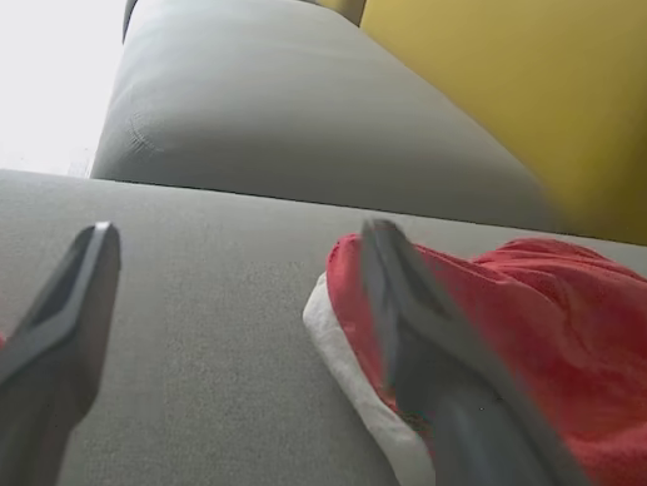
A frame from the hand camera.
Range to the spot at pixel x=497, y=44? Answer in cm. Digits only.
104.0

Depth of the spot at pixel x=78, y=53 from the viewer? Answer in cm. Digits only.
191.8

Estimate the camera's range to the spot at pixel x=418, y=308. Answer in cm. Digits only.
8.9

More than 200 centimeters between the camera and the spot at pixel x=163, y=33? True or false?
False.

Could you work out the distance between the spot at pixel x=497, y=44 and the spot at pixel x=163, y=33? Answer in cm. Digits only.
56.3

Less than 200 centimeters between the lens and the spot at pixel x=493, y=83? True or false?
True.

